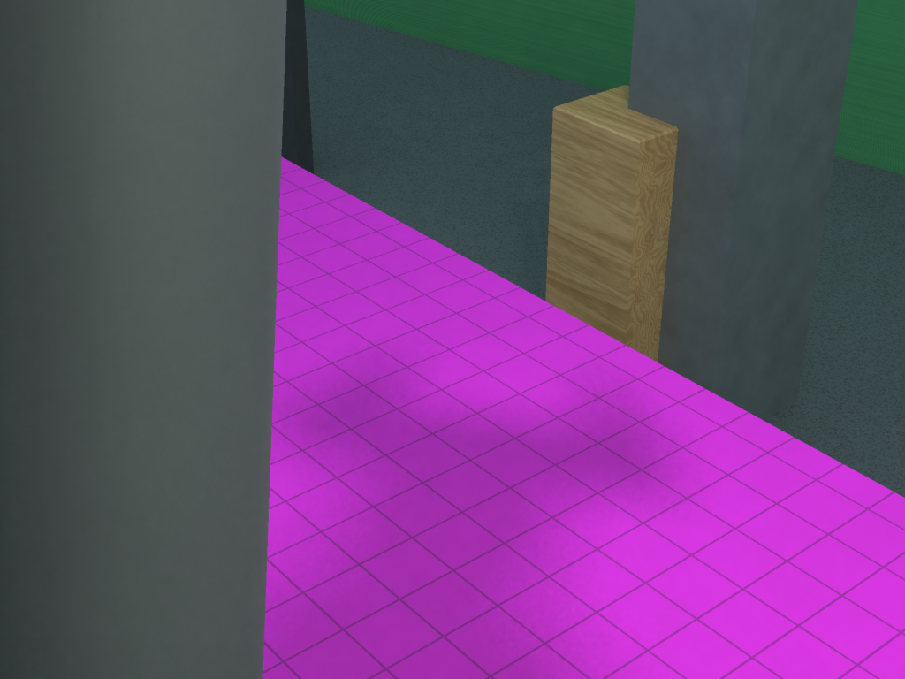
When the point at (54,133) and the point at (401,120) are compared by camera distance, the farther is the point at (401,120).
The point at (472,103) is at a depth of 391 centimeters.
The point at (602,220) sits 228 centimeters from the camera.
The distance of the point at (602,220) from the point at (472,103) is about 171 centimeters.
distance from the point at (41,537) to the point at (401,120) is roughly 363 centimeters
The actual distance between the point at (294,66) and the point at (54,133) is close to 313 centimeters.
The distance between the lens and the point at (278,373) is 87 centimeters.
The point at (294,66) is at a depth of 325 centimeters.
